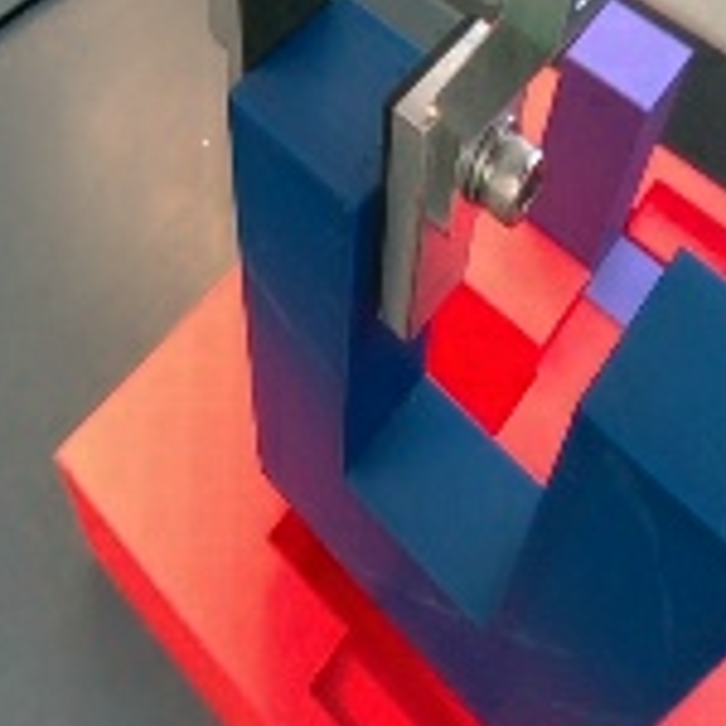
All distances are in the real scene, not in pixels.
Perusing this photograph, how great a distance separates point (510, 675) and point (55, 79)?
32.9 cm

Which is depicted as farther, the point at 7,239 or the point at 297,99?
the point at 7,239

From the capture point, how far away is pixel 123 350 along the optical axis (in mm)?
309

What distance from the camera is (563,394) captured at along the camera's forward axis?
0.872ft

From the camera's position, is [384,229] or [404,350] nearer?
[384,229]

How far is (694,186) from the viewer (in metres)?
0.303

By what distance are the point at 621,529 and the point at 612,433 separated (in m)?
0.013

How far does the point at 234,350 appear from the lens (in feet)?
0.820

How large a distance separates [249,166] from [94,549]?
0.163 m

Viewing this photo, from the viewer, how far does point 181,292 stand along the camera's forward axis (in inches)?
12.80

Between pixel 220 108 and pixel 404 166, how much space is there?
0.281m

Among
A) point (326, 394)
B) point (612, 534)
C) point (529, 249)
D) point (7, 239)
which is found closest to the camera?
point (612, 534)

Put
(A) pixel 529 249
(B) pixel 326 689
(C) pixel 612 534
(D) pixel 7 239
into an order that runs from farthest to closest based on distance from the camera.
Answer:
(D) pixel 7 239, (A) pixel 529 249, (B) pixel 326 689, (C) pixel 612 534

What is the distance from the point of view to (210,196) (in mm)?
351

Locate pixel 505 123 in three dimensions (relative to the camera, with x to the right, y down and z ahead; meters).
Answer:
(0.022, -0.027, 0.117)

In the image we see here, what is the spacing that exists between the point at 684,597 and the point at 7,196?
1.064 feet

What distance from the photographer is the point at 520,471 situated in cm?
17.9

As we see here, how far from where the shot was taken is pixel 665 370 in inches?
4.38

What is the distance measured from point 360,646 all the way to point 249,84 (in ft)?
0.515

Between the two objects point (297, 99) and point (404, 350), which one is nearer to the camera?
point (297, 99)

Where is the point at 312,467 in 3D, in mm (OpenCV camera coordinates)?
(-13, 19, 183)

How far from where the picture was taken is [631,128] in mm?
242

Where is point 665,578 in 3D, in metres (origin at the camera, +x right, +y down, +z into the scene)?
(0.043, 0.023, 0.110)
